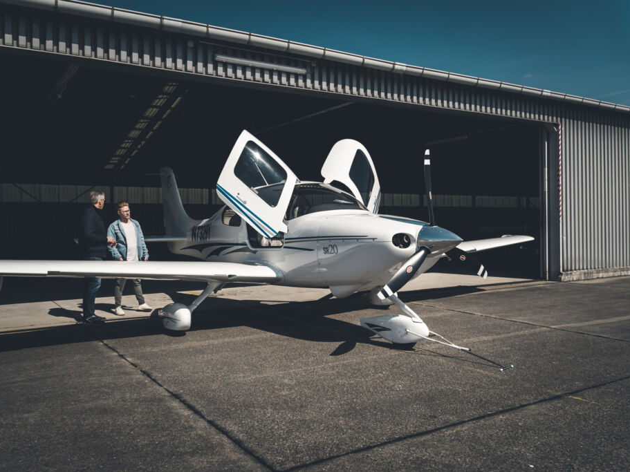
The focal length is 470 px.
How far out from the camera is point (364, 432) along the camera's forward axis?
3263mm

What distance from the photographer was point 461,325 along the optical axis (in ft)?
22.3

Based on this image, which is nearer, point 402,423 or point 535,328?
point 402,423

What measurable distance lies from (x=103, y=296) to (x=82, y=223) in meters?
4.15

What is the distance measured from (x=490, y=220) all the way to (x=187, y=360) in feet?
115

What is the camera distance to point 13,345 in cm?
586

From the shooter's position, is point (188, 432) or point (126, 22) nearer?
point (188, 432)

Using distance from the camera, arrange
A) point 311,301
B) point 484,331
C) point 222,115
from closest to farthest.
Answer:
point 484,331, point 311,301, point 222,115

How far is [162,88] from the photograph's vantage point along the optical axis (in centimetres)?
1252

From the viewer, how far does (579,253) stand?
41.0ft

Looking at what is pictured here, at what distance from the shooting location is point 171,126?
1723 centimetres

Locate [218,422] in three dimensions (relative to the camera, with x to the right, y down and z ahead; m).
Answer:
(-0.71, 1.36, 3.44)

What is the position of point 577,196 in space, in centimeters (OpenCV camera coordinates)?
(685, -103, 1250)

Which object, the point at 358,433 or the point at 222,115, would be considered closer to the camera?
the point at 358,433

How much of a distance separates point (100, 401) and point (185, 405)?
74 cm

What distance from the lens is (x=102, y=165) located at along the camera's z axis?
24.5 metres

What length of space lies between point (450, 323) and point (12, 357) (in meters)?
5.63

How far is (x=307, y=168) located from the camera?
2504 cm

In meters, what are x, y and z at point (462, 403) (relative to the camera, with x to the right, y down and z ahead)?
(1.17, 1.33, 3.80)

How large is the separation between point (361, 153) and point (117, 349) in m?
5.29

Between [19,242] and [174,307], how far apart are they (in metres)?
22.5

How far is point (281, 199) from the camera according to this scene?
651cm

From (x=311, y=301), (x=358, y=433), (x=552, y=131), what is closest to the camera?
(x=358, y=433)
